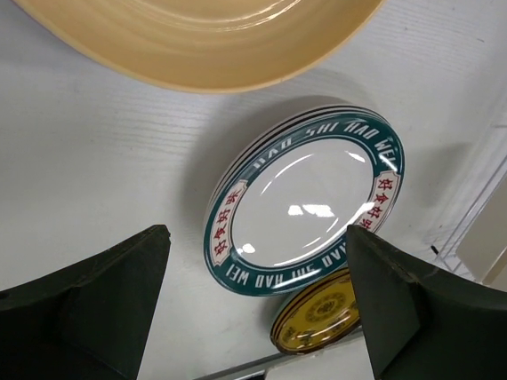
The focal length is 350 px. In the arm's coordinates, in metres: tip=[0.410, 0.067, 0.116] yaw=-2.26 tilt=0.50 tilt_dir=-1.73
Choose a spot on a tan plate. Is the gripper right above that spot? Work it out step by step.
Tan plate: pixel (207, 34)
Spot straight below the gripper: (194, 137)
Error right in the picture ≈ 0.012 m
Error up in the picture ≈ 0.063 m
Picture right, in the arm's axes = (cos(yaw), sin(yaw)) = (cos(-2.26), sin(-2.26)) = (-0.636, -0.772)
Picture up, in the arm's axes = (-sin(yaw), cos(yaw)) = (0.772, -0.636)
Move = error right · picture right + error up · picture up = 0.012 · (-0.636, -0.772) + 0.063 · (0.772, -0.636) = (0.041, -0.049) m
Goal = tip + move = (0.410, 0.067) + (0.041, -0.049) = (0.451, 0.018) m
Length of the move = √(0.041² + (-0.049)²) = 0.064 m
Lined up (within 0.02 m)? 0.064 ≥ 0.02, so no
